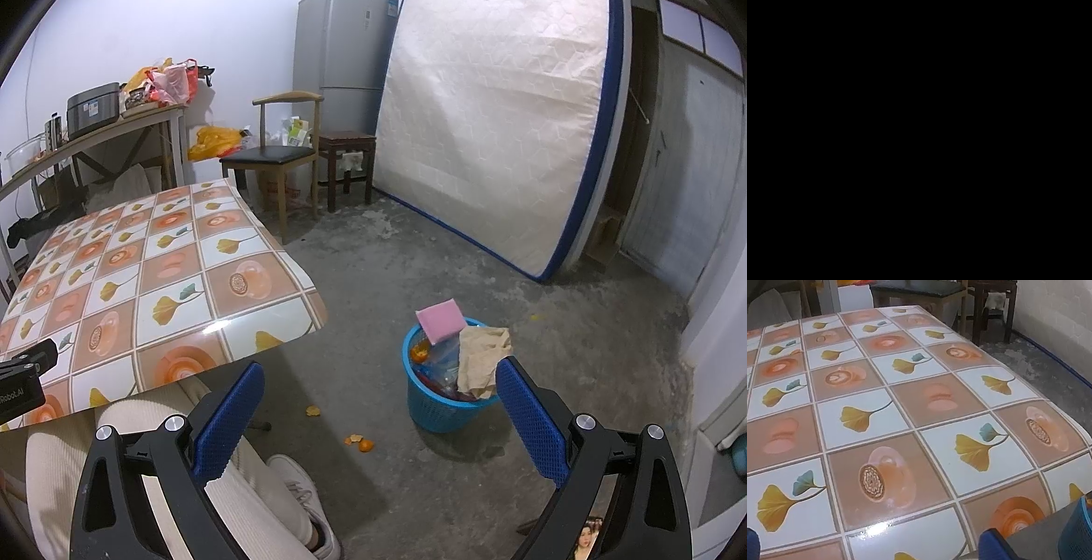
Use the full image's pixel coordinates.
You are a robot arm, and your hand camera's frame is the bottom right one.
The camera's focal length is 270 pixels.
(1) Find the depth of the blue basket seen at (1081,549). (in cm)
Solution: Around 52.4 cm.
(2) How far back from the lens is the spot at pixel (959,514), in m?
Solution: Around 0.221 m.
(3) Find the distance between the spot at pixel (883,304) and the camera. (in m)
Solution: Around 1.378 m.
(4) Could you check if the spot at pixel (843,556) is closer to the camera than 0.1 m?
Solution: Nope.
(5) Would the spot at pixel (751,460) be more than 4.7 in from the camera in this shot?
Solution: Yep.
